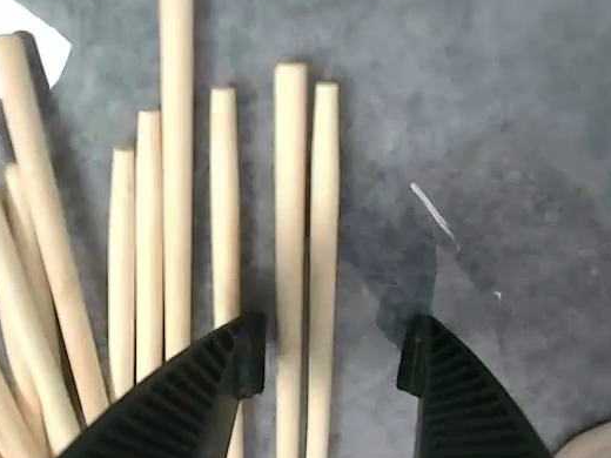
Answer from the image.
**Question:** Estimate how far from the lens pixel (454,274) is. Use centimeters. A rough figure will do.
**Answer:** about 12 cm

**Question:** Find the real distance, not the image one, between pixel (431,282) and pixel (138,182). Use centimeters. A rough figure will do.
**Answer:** about 7 cm

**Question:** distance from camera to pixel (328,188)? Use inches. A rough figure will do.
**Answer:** about 4 in

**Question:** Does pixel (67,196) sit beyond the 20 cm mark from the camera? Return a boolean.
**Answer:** false

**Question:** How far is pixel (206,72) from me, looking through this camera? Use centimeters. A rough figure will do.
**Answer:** about 10 cm

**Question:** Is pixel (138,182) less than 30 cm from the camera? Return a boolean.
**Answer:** true

